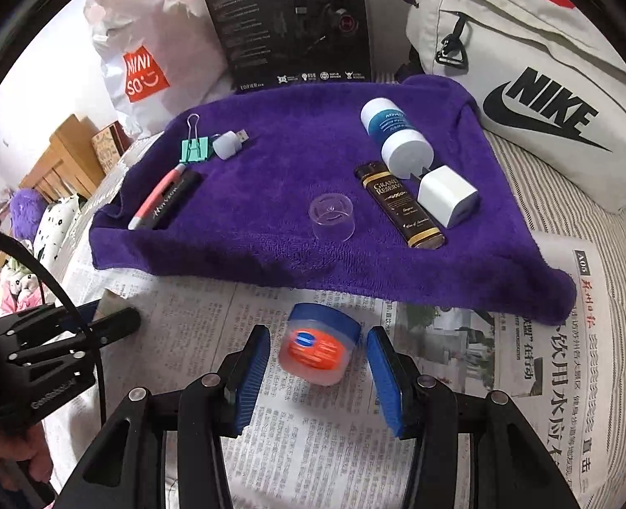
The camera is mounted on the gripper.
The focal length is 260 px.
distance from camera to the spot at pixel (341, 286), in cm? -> About 13.2 centimetres
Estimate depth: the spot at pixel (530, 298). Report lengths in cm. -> About 9.6 centimetres
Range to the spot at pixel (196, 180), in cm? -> About 21.6 centimetres
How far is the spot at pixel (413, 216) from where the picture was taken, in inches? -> About 5.7 inches
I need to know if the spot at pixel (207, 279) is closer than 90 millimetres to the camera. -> No
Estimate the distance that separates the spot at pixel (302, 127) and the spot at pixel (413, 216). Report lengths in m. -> About 0.157 metres
